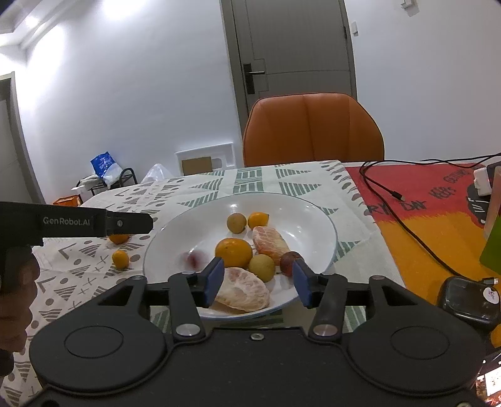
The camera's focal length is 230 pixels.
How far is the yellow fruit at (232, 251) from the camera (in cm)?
24.2
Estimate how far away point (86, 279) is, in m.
0.257
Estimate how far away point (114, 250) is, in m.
0.307
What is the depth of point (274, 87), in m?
1.510
